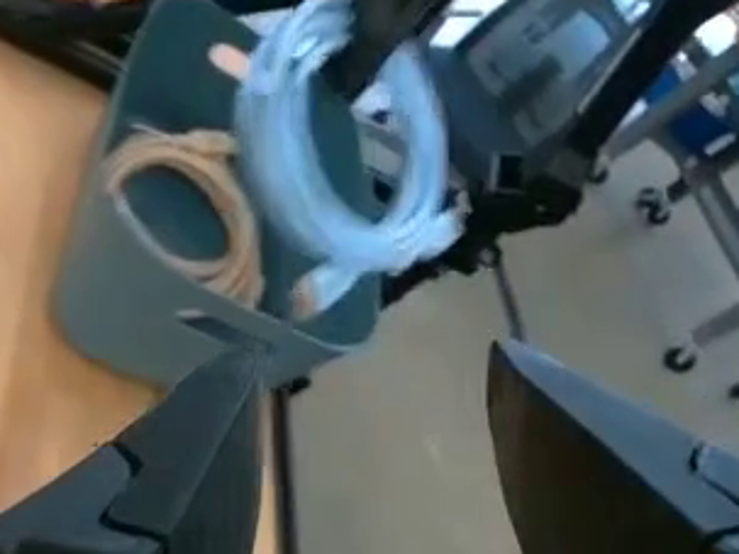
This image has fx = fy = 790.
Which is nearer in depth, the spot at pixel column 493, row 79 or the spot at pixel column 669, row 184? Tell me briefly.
Should be the spot at pixel column 493, row 79.
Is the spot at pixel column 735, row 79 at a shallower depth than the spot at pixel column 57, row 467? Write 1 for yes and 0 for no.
0
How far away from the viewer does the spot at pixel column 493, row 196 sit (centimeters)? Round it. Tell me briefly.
I'd estimate 81 cm.
